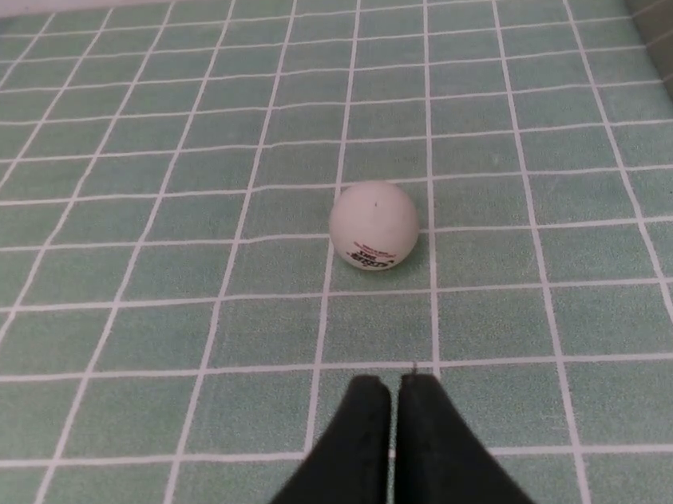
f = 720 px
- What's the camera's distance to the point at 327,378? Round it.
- ~29 centimeters
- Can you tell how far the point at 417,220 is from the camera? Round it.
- ~32 centimeters
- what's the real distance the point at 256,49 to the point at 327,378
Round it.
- ~29 centimeters
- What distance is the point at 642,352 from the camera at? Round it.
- ~28 centimeters
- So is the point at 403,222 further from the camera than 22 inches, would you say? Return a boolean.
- false
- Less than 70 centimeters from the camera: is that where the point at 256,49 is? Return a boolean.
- true
